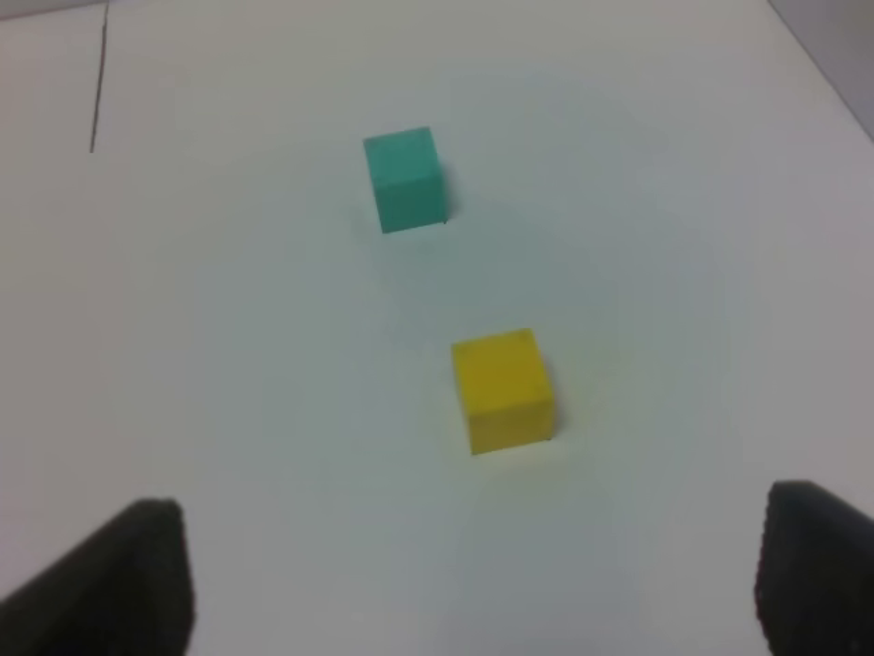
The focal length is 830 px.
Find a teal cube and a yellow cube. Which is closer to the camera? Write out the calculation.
Teal cube: at (404, 179), depth ≈ 46.0 cm
Yellow cube: at (505, 391), depth ≈ 37.1 cm
Comparison: 37.1 < 46.0
Closer to the camera: yellow cube
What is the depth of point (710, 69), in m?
0.575
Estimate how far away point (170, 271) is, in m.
0.482
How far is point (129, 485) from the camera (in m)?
0.395
